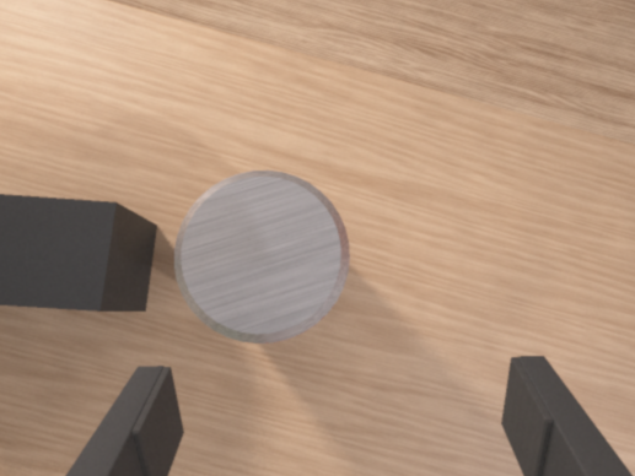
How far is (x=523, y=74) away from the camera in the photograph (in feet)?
3.524

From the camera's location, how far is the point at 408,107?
32.3 cm

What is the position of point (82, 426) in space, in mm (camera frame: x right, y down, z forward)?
(-140, 113, 290)

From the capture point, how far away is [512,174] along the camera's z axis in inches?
12.45

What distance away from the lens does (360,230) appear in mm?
310

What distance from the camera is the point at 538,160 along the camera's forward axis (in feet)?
1.044

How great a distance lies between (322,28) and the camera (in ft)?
3.568

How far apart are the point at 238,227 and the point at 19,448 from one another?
213 mm

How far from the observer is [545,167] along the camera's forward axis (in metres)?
0.317

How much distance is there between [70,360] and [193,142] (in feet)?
0.512

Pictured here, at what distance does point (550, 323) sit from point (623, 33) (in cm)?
112.9

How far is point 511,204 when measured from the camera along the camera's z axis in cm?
31.3

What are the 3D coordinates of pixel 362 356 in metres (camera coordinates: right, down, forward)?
(0.029, 0.075, 0.297)
